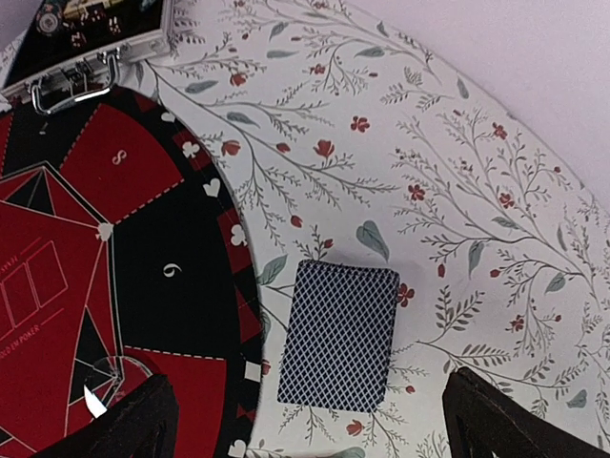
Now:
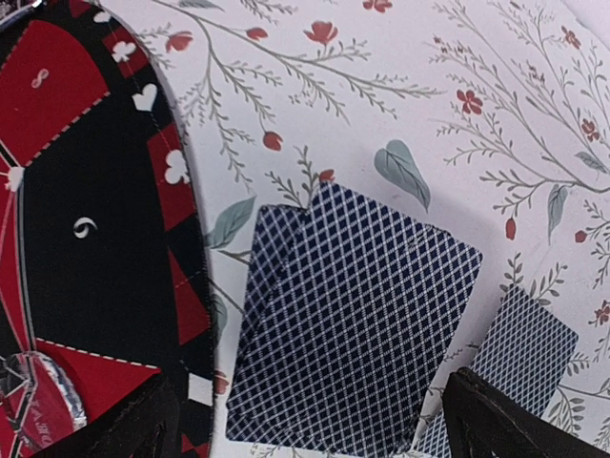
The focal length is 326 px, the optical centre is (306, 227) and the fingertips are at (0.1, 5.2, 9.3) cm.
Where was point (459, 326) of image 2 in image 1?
[409, 331]
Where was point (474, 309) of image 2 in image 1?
[417, 319]
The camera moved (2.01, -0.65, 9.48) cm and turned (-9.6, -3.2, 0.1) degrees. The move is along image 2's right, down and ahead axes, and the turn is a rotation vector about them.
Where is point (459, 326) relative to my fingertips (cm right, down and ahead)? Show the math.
Match in image 1: (409, 331)
Lens distortion: significant, but it mostly cancels in the depth
Corrected for the turn = (409, 331) rotated by (9.6, 3.2, -0.1) degrees = (425, 275)
Shift in y = 275 - 326 = -51 px
Pixels from centre = 275 - 227 = 48 px
Depth = (focal length * move down - pixels from centre * move ahead) / shift = (326 * (-0.65) - 48 * 9.48) / (-51) = (-211.9 - 455.04) / (-51) = -666.94 / (-51) = 13.1 cm
Right of the camera ≈ 6.9 cm
Down from the camera ≈ 4.5 cm
Offset = (right, down, depth) - fingertips = (6.9, 4.5, 13.1) - (0.1, 5.2, 9.3) = (6.8, -0.7, 3.8) cm
Would the fingertips close on that exact spot? no
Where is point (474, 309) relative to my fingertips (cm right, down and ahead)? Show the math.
Match in image 1: (417, 319)
Lens distortion: significant, but it mostly cancels in the depth
Corrected for the turn = (417, 319) rotated by (9.6, 3.2, -0.1) degrees = (434, 263)
Shift in y = 263 - 309 = -46 px
Pixels from centre = 263 - 227 = 36 px
Depth = (focal length * move down - pixels from centre * move ahead) / shift = (326 * (-0.65) - 36 * 9.48) / (-46) = (-211.9 - 341.28) / (-46) = -553.18 / (-46) = 12.0 cm
Right of the camera ≈ 7.0 cm
Down from the camera ≈ 3.4 cm
Offset = (right, down, depth) - fingertips = (7.0, 3.4, 12.0) - (0.1, 5.2, 9.3) = (6.9, -1.8, 2.7) cm
Would the fingertips close on that exact spot? no
